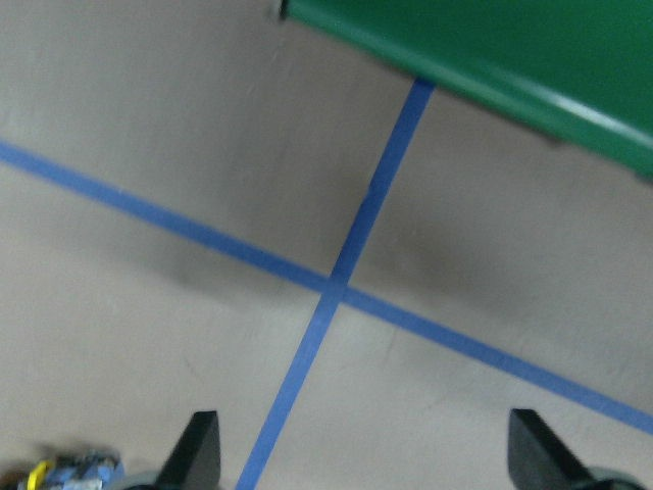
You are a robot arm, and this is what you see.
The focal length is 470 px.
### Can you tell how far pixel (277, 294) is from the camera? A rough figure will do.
24 cm.

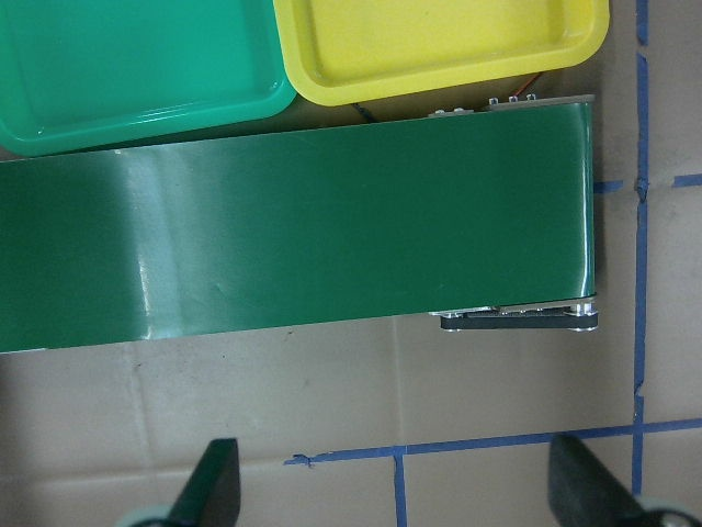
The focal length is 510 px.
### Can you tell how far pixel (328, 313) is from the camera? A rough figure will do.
40 cm.

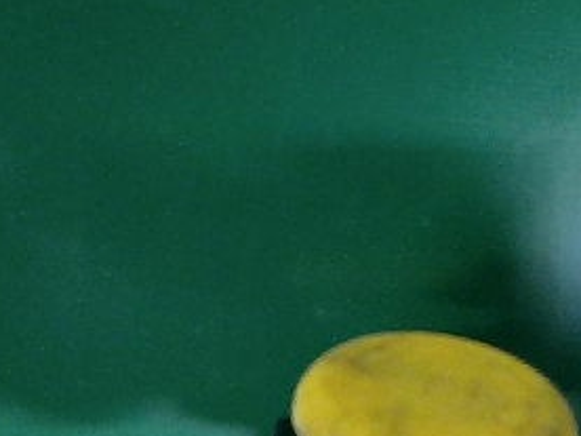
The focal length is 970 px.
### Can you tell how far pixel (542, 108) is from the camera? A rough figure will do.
15 cm.

